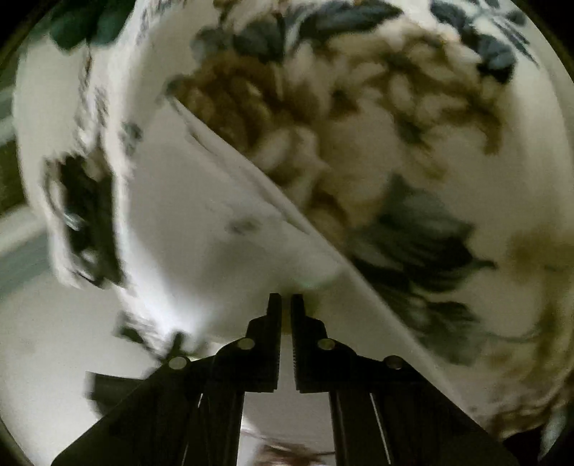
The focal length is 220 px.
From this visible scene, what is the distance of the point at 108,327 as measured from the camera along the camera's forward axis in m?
1.29

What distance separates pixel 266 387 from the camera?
64 millimetres

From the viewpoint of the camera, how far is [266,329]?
0.09 m

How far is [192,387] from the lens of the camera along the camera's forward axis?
5.8 cm

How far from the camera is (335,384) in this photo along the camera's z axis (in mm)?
61

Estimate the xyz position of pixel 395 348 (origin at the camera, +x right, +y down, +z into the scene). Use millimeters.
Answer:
(63, 62, 103)

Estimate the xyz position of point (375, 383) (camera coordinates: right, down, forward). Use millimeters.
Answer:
(30, 48, 58)

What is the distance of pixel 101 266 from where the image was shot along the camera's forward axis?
405 millimetres

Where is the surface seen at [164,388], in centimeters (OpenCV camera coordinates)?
(-4.1, 5.0, 5.3)

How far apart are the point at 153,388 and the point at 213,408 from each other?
0.078 feet

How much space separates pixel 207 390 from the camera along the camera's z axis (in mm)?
56

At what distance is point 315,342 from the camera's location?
81mm

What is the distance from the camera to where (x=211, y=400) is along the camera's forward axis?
2.06 inches
